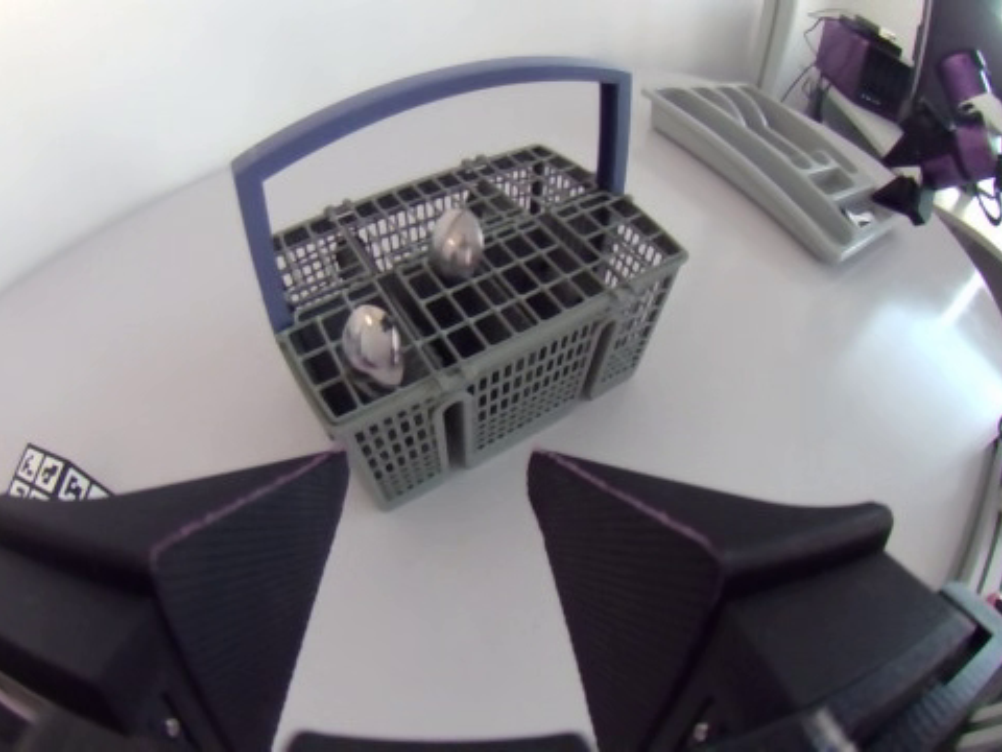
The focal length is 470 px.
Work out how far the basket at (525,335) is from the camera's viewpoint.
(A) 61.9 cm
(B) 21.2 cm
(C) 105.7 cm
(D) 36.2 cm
B
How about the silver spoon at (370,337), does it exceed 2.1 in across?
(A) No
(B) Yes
A
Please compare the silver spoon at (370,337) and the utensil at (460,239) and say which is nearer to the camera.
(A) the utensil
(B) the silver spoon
B
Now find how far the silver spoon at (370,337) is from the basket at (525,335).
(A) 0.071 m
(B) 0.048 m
A
